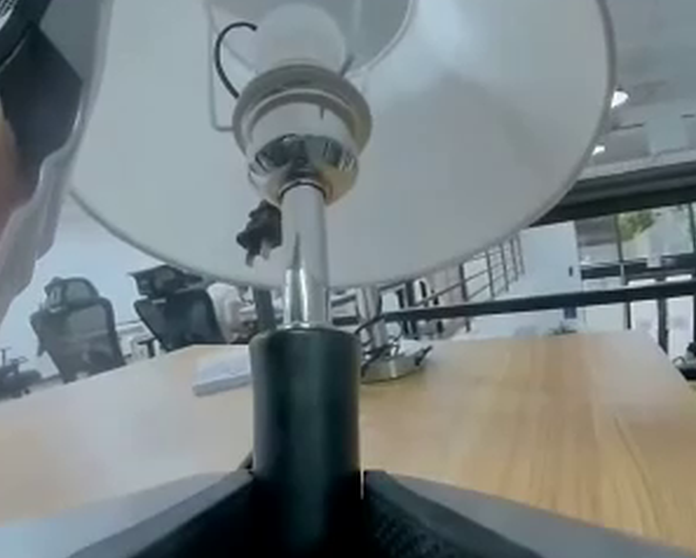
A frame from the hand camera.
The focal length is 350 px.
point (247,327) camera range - 207 cm
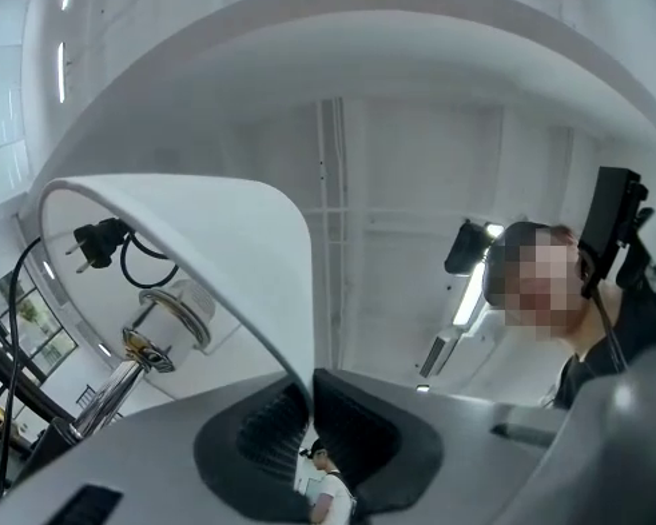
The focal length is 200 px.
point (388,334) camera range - 308 cm
